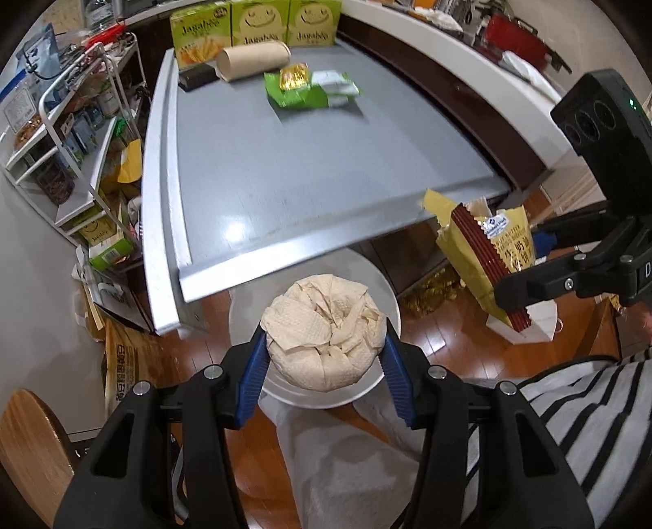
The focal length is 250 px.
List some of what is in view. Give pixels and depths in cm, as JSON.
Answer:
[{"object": "crumpled paper wad", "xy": [324, 329], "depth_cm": 9.9}]

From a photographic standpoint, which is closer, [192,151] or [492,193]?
[192,151]

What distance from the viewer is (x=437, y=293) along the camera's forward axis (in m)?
0.830

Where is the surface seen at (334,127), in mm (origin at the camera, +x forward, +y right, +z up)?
(233, 11, 145)

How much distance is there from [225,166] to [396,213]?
0.151 metres

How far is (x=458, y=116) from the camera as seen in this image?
0.259m

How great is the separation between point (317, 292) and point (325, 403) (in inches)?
11.31

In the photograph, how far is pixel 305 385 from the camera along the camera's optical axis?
93mm

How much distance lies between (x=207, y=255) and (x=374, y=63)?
43.6 cm

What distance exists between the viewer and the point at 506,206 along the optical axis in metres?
0.259

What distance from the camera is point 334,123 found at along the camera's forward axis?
0.777 feet

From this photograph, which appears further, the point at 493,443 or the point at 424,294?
the point at 424,294

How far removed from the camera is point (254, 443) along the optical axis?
669mm

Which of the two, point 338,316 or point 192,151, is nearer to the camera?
point 338,316

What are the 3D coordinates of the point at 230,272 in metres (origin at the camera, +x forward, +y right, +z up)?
(0.154, -0.060, -0.004)

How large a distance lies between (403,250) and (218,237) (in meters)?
0.935

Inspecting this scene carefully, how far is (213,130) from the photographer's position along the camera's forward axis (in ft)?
0.705

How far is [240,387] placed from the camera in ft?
0.231
